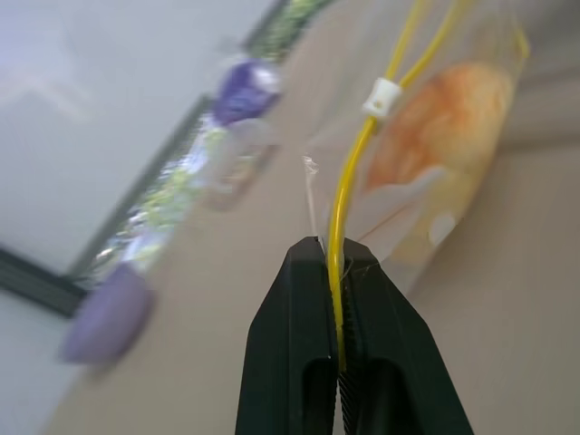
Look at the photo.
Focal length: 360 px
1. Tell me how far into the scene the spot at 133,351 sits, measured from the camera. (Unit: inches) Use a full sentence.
Measured from the camera, the spot at 133,351 is 17.0 inches away.
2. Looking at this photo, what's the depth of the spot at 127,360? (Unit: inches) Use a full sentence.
The picture puts the spot at 127,360 at a depth of 16.9 inches.
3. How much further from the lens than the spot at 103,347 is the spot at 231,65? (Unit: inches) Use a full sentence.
The depth of the spot at 231,65 exceeds that of the spot at 103,347 by 9.1 inches.
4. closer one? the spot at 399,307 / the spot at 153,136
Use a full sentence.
Depth-wise, of the spot at 399,307 and the spot at 153,136, the nearer is the spot at 399,307.
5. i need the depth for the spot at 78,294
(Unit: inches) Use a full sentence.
In camera coordinates, the spot at 78,294 has a depth of 27.8 inches.
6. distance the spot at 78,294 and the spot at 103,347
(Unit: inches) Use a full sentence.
Measured point to point, the spot at 78,294 and the spot at 103,347 are 13.2 inches apart.
